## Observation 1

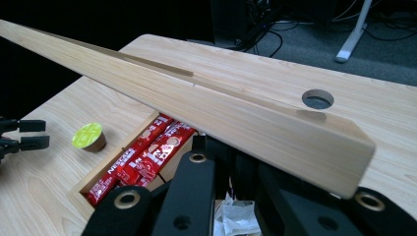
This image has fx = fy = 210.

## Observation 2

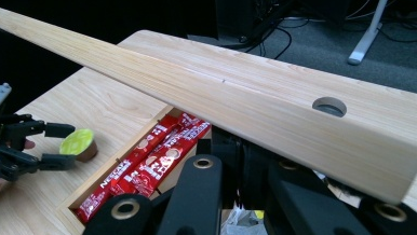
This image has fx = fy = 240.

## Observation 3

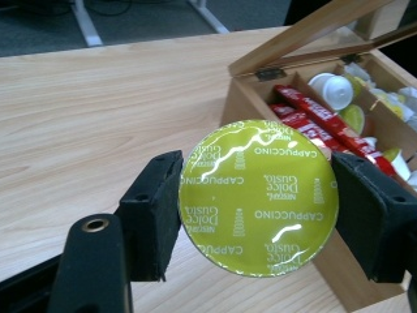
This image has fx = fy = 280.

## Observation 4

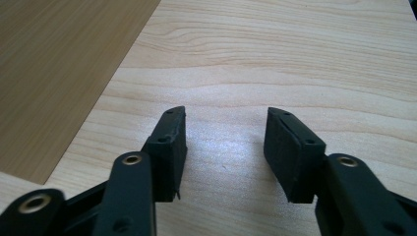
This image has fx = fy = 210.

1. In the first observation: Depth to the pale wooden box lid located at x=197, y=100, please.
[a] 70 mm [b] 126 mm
a
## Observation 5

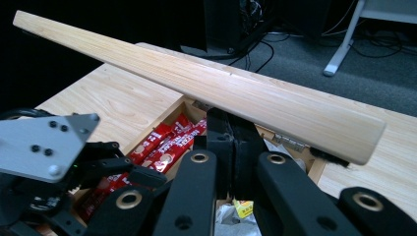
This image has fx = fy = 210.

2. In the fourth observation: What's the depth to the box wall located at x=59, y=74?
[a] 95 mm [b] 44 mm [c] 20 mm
a
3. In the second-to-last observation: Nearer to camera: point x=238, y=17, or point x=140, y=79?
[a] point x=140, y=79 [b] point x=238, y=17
a
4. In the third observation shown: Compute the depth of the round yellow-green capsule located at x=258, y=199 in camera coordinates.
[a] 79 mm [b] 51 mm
a
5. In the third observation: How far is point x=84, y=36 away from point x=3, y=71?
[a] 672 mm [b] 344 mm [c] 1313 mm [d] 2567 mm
c
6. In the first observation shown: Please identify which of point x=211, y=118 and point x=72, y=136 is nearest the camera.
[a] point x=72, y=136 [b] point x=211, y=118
b
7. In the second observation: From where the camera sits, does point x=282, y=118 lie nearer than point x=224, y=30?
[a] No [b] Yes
b
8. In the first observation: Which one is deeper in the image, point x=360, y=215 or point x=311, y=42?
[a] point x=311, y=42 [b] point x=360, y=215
a
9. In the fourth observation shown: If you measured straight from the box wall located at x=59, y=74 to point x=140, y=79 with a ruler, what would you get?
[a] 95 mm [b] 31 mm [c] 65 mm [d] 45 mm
d
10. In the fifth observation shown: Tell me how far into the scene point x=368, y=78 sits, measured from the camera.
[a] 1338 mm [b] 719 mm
a
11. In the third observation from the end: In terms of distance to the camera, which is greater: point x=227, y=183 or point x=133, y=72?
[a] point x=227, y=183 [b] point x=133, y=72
b
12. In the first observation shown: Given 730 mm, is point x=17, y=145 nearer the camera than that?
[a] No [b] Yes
b
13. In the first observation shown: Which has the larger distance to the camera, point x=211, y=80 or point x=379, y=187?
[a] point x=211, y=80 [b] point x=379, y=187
a
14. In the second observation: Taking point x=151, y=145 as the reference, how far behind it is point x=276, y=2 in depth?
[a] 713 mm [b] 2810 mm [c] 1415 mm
c
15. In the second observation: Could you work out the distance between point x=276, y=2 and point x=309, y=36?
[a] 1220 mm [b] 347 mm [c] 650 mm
b
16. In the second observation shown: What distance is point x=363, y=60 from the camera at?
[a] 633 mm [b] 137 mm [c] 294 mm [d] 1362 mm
d
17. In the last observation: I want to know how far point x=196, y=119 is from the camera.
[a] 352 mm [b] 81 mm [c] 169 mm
a
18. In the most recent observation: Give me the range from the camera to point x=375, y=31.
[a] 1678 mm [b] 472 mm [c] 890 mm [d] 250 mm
a
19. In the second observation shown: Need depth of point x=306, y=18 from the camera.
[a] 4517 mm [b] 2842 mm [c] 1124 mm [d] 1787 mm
d
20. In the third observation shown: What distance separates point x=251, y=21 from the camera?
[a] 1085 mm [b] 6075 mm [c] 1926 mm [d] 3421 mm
c
